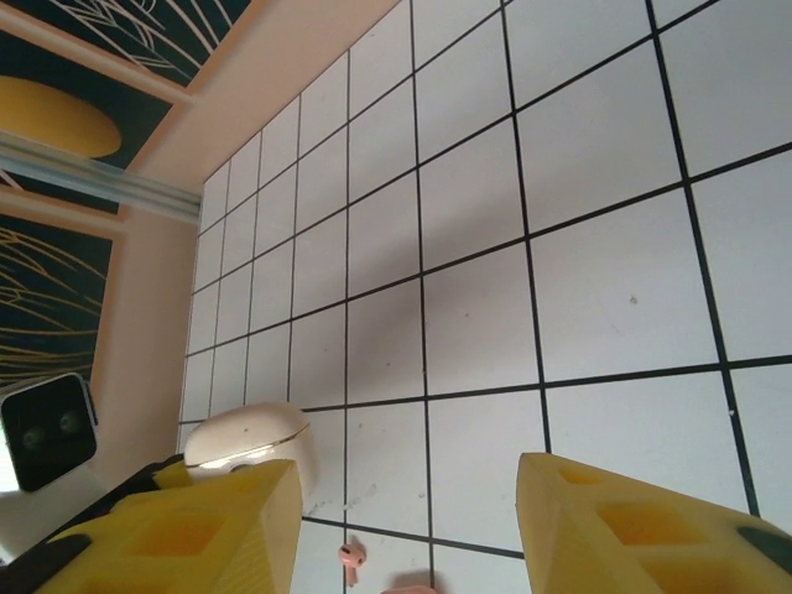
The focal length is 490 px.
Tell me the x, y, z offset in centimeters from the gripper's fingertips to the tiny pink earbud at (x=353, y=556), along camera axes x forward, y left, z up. (30.0, 3.6, -17.1)
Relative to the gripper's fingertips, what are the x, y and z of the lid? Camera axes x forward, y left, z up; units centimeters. (9.7, 6.2, -1.6)
